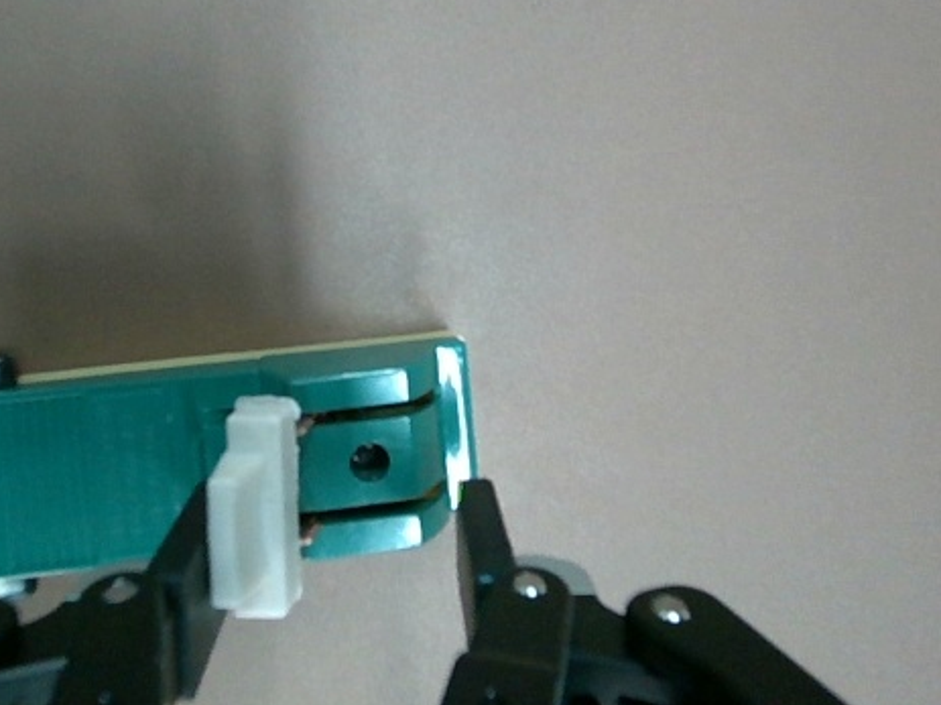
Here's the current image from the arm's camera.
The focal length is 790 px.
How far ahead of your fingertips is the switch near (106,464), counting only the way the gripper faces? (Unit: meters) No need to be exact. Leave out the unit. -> 0.02
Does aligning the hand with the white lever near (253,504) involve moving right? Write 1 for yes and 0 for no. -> 0
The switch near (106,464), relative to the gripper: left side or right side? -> left
